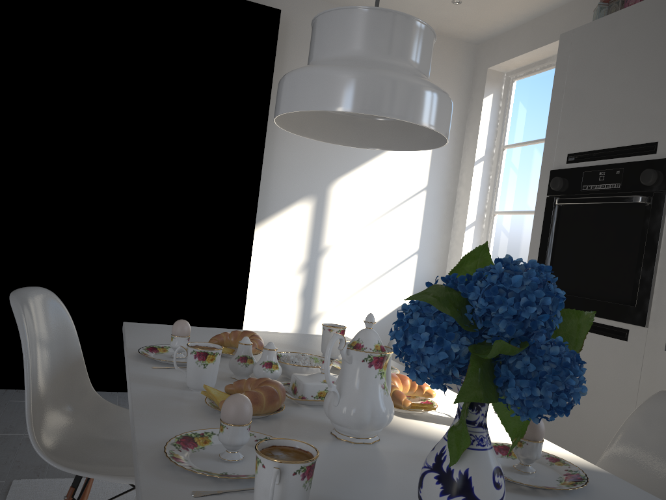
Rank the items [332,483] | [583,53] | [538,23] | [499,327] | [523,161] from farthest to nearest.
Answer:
[523,161], [538,23], [583,53], [332,483], [499,327]

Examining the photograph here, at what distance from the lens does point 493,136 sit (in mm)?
4116

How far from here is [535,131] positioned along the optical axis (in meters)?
3.80

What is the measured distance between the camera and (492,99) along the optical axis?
4.09 meters

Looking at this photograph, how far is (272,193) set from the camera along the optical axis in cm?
376

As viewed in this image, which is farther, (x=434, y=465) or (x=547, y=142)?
(x=547, y=142)

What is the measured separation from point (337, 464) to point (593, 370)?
5.60ft

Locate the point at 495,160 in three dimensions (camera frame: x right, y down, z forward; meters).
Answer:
(1.16, -0.80, 4.11)

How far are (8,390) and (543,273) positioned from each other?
127 inches

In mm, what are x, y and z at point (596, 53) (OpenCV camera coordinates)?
(1112, -924, 2435)

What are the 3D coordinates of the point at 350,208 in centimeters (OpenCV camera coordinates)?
(12, -44, 397)

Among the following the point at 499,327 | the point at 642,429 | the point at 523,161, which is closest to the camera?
the point at 499,327

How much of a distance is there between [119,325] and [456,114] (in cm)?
272

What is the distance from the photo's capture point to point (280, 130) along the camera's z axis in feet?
12.3

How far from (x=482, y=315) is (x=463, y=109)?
3811mm

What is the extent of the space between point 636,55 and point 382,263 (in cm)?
217

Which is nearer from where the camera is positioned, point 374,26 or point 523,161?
point 374,26

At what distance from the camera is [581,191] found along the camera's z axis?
2.41m

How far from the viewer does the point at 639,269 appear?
2.13 meters

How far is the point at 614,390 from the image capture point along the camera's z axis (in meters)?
2.18

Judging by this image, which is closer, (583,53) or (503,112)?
(583,53)

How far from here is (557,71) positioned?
8.68 feet

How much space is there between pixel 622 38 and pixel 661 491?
1854 mm
